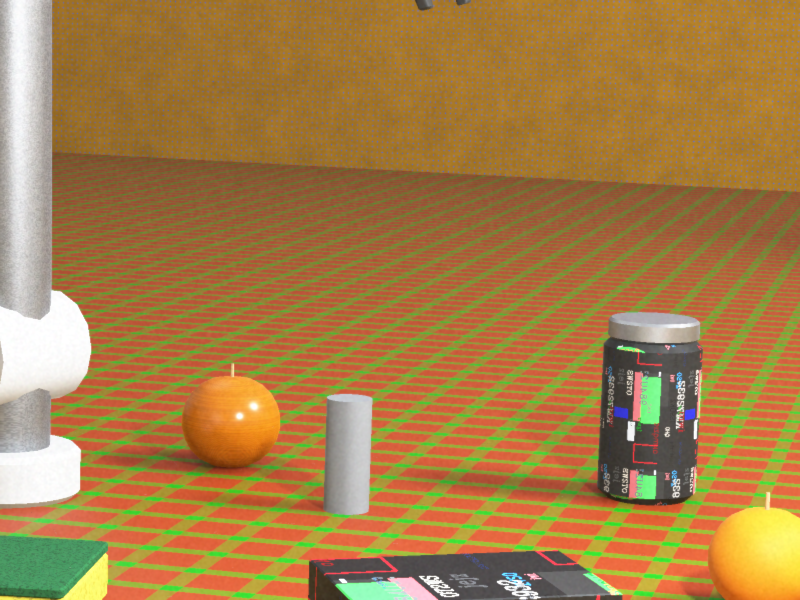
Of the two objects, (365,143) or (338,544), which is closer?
(338,544)

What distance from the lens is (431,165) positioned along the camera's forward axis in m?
4.65

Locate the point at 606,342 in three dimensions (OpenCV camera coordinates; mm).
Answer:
(149, 31, 1704)

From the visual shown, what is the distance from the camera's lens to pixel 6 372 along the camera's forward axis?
5.229ft

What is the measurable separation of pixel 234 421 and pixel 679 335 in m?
0.33

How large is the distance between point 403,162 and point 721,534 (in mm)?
3296

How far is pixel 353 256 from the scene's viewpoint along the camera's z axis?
10.406 ft

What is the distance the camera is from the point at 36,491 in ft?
5.30

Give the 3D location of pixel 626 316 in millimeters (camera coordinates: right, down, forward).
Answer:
(164, 12, 1709)

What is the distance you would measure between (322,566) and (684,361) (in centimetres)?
44.6

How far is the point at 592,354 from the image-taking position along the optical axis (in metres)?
2.39

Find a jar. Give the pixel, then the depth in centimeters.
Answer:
[650, 408], 167.7 centimeters

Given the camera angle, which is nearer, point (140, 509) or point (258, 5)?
point (140, 509)

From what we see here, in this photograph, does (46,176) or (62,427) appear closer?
(46,176)

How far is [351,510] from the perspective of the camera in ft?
5.34

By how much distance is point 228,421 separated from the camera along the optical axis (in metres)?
1.74

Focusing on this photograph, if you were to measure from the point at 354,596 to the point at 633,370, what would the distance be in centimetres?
47.2

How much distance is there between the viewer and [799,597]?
138.8 centimetres
